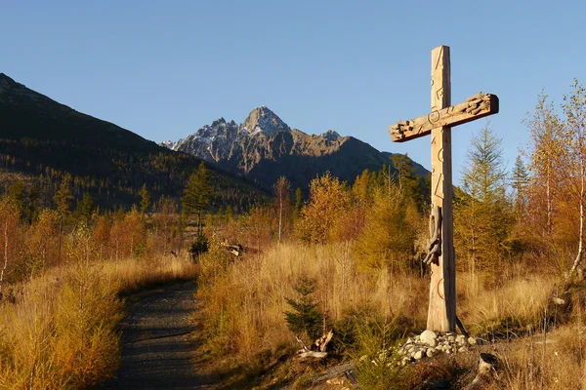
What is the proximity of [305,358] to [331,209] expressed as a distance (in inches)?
581

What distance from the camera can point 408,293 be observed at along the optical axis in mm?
8281

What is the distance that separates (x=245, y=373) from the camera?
682 cm

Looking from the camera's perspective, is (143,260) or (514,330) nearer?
(514,330)

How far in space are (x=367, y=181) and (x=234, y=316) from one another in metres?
43.4

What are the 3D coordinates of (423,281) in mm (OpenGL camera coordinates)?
(2928, -1941, -9625)

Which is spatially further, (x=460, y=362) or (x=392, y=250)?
(x=392, y=250)

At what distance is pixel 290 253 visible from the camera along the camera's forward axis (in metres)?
13.4

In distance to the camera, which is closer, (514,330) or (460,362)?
(460,362)

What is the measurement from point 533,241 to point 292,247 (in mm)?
7399

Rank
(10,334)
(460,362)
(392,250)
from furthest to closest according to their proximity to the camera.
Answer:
(392,250) > (10,334) > (460,362)

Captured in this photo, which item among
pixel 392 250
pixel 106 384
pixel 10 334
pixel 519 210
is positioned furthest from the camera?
pixel 519 210

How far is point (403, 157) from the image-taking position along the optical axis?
32.7 metres

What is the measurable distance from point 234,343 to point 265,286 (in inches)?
87.4

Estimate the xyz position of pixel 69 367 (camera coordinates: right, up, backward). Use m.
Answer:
(-3.03, -2.34, -5.82)

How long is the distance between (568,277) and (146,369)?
26.2 feet

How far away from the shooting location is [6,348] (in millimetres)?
5625

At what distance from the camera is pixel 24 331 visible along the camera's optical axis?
19.0 feet

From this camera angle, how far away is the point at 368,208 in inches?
640

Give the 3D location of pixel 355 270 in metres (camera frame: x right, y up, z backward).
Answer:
(1.59, -1.95, -11.02)

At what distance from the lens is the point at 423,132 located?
6.03 m

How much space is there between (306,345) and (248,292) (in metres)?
3.42

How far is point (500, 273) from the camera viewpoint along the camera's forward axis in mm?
10289
